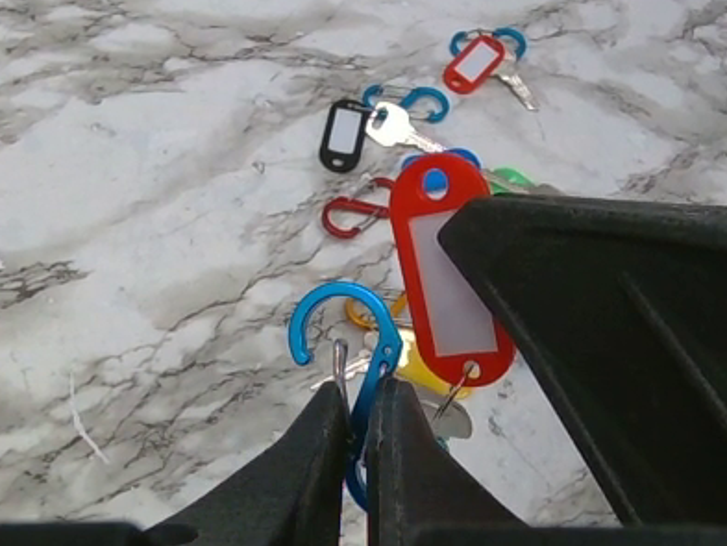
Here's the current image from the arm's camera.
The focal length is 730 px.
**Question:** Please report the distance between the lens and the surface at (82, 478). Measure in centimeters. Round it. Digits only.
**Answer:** 29

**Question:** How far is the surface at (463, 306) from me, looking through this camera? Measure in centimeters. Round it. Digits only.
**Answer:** 15

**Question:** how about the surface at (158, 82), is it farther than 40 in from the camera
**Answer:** Nope

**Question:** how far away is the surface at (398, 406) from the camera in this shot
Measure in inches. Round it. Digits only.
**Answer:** 5

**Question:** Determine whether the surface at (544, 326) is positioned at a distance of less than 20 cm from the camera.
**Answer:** Yep

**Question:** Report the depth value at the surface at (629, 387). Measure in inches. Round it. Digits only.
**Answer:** 5

